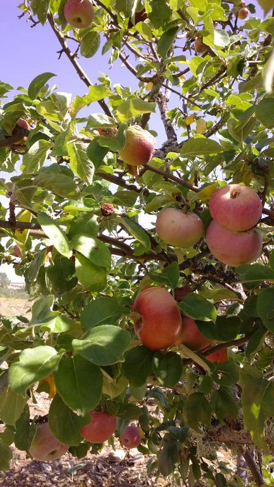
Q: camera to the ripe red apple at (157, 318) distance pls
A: 68.3 cm.
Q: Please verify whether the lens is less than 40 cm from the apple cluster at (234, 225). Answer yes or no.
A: No.
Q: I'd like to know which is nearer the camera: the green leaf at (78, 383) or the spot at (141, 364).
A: The green leaf at (78, 383).
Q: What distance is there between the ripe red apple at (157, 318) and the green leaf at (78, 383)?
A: 15.8 cm.
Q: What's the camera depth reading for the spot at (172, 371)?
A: 66.2 cm.
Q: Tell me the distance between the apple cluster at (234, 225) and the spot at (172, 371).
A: 21.9 cm.
